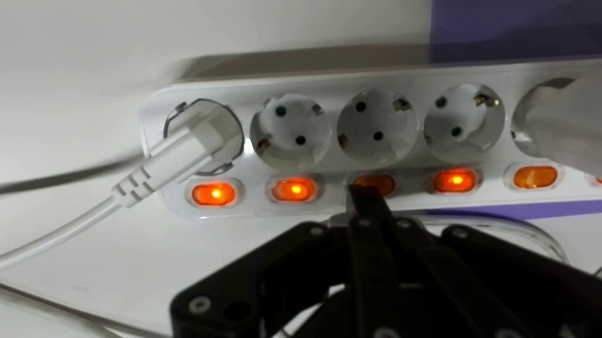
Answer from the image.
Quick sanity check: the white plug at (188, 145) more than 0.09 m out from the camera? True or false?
true
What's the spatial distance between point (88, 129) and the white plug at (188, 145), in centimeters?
9.6 cm
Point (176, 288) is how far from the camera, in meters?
0.243 m
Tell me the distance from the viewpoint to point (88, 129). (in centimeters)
20.4 cm
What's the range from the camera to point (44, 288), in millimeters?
241 mm
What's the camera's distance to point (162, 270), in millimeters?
238 mm
